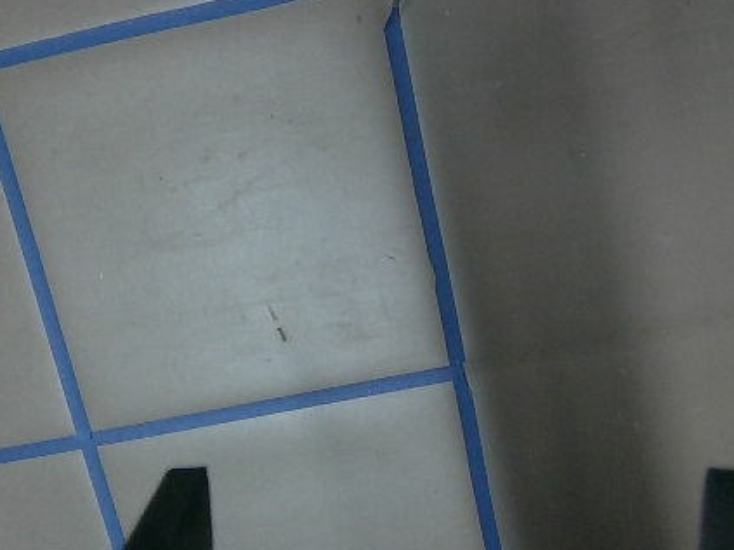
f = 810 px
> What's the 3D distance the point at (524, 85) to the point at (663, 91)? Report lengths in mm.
I'd say 78 millimetres.
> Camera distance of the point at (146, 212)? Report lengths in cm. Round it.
It's about 48 centimetres away.
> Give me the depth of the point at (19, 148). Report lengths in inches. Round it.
19 inches.
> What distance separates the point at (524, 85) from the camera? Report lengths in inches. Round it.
Somewhere near 18 inches.
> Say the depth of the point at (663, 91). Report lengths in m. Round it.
It's roughly 0.45 metres from the lens.
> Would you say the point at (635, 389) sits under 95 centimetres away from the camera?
Yes.
